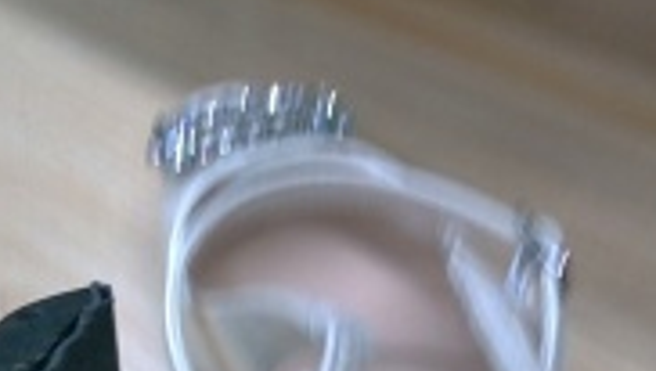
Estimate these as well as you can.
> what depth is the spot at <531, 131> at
roughly 27.5 centimetres
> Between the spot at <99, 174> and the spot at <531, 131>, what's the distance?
roughly 15.2 centimetres
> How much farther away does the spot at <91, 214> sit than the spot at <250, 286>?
roughly 4.1 centimetres
